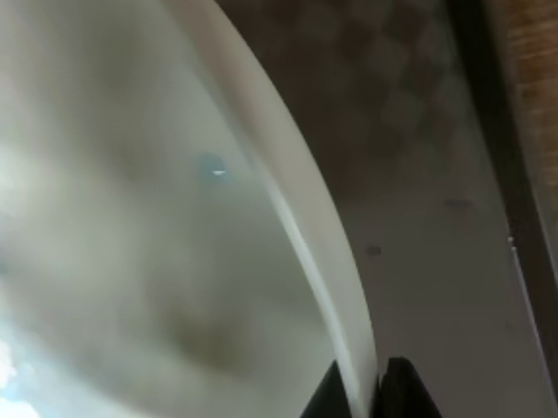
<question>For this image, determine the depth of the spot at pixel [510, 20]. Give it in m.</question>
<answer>0.192</answer>
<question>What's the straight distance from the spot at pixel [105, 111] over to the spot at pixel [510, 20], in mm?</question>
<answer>145</answer>
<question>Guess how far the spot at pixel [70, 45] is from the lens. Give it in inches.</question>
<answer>3.8</answer>
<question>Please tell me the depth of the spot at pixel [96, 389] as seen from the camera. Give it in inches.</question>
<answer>5.3</answer>
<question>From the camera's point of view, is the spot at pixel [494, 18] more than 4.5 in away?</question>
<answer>yes</answer>
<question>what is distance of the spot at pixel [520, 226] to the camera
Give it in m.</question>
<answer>0.209</answer>
